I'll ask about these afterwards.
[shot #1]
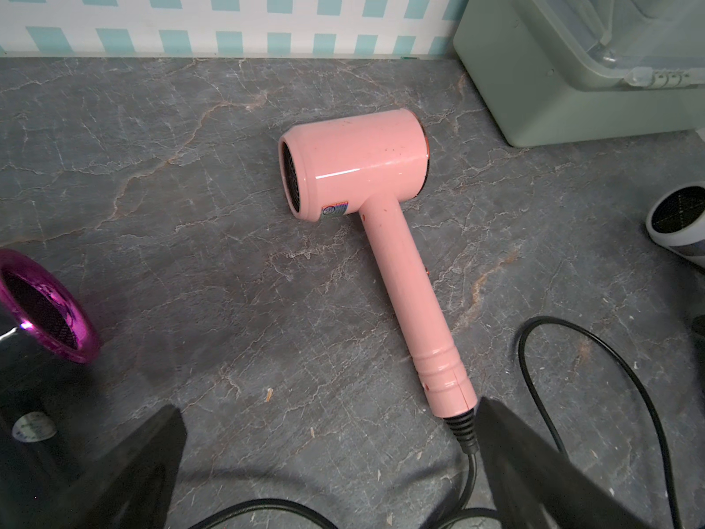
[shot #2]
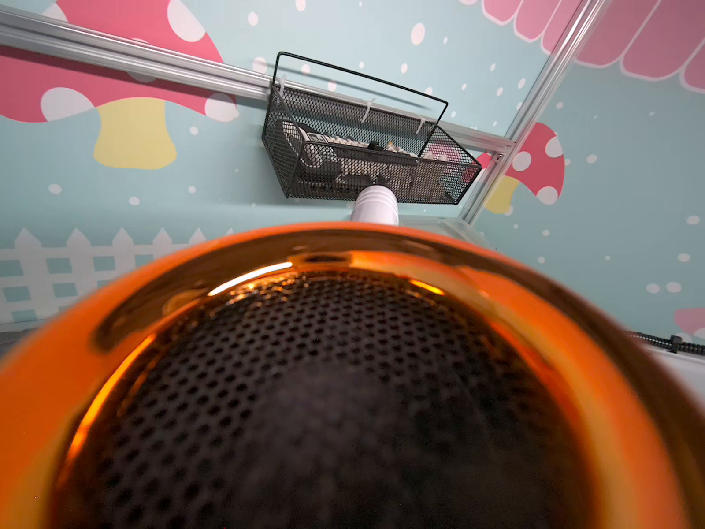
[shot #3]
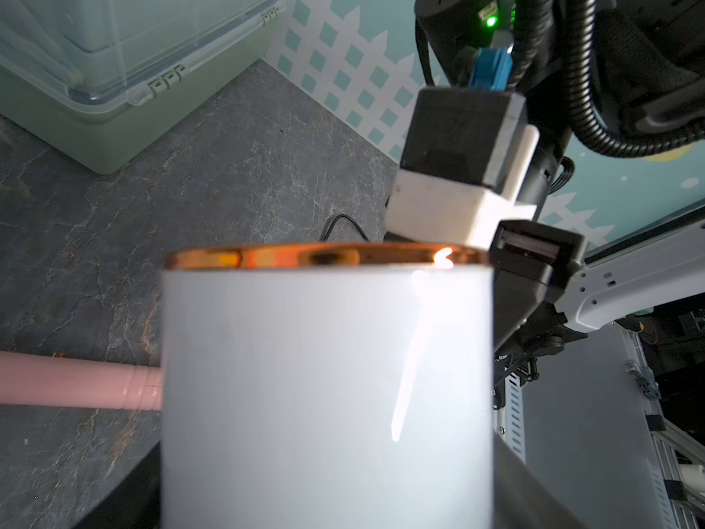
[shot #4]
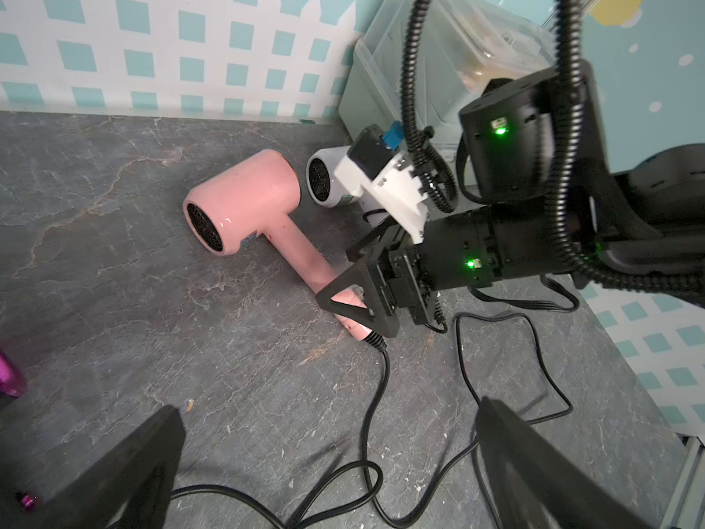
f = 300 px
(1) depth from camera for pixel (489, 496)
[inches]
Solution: 13.7 inches
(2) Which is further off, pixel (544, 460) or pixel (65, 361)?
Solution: pixel (65, 361)
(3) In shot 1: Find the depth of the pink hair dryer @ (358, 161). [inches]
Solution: 9.0 inches
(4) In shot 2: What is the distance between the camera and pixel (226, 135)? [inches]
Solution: 18.5 inches
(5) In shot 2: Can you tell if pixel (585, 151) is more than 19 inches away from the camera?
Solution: yes
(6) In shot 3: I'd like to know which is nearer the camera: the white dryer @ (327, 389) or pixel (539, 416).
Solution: the white dryer @ (327, 389)
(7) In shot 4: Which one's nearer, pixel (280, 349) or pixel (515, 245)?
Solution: pixel (515, 245)
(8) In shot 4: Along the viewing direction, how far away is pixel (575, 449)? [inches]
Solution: 17.6 inches
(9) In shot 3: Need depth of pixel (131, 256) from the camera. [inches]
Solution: 12.0 inches
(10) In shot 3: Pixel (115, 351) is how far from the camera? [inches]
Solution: 10.5 inches
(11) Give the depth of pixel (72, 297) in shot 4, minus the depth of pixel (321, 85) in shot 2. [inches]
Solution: -10.4 inches
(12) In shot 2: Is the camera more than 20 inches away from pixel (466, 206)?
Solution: yes
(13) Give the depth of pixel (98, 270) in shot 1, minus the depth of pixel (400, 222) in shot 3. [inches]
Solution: 4.2 inches
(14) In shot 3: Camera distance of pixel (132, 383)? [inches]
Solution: 9.4 inches
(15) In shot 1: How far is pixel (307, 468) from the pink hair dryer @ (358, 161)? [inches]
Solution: 8.2 inches
